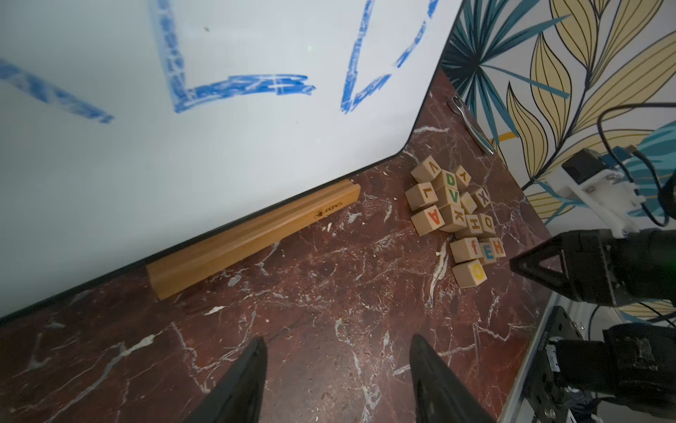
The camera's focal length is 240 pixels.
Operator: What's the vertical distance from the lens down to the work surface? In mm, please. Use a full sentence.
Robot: The camera is 253 mm above the work surface.
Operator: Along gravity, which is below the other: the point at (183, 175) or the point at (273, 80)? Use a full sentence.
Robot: The one that's lower is the point at (183, 175).
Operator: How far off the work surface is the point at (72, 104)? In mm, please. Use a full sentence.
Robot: Measured up from the work surface, the point at (72, 104) is at 141 mm.
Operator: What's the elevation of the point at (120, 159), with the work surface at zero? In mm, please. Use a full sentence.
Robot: The point at (120, 159) is 117 mm above the work surface.
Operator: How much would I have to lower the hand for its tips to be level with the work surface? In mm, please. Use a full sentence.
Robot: The tool tip's height over the work surface is 156 mm.
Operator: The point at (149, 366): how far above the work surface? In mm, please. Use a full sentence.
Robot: Measured up from the work surface, the point at (149, 366) is at 0 mm.
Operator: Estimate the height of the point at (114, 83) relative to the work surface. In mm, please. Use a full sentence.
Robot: Measured up from the work surface, the point at (114, 83) is at 147 mm.
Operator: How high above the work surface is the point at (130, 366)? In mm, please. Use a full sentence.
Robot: The point at (130, 366) is 0 mm above the work surface.
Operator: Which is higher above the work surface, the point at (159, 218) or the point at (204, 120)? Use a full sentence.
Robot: The one that's higher is the point at (204, 120).
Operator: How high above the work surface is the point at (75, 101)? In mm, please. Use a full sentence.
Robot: Relative to the work surface, the height of the point at (75, 101) is 142 mm.
